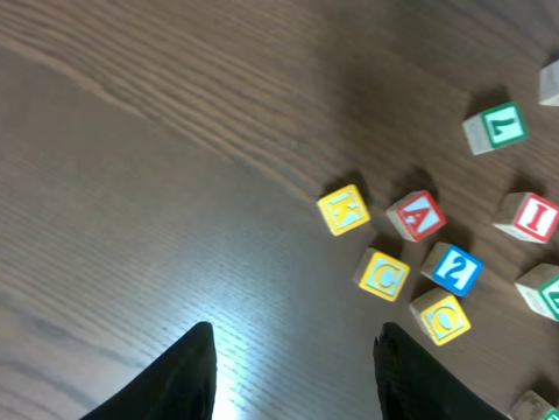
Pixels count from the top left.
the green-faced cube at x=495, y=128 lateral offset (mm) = right 153
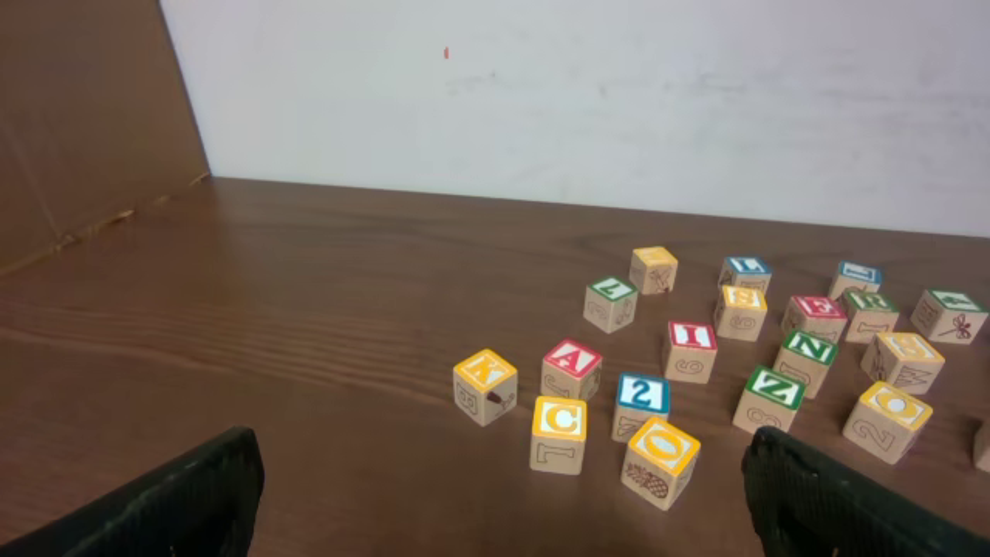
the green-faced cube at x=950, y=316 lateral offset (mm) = right 343
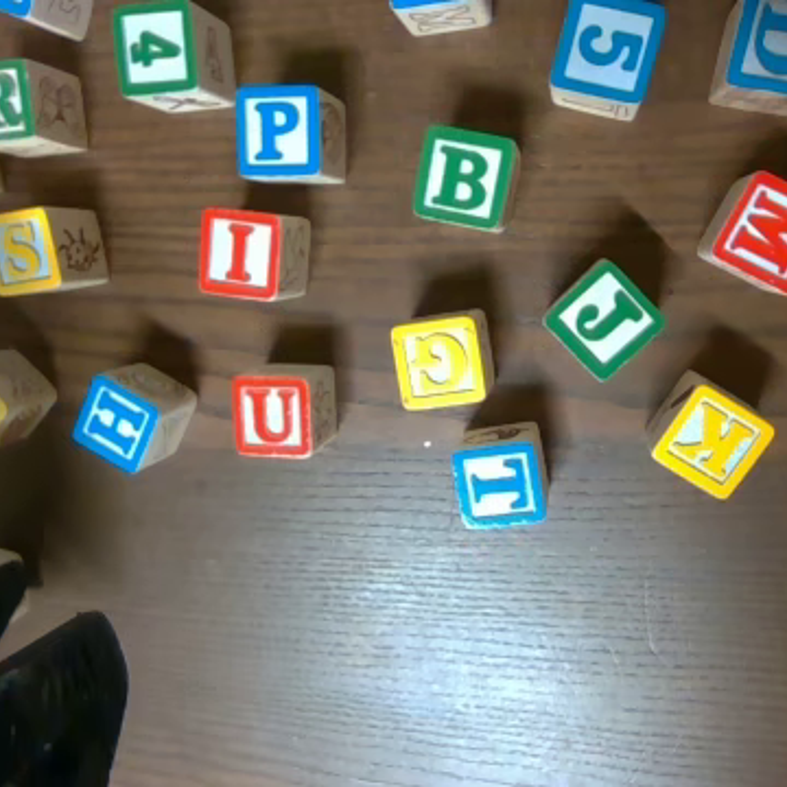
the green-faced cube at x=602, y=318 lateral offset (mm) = right 47
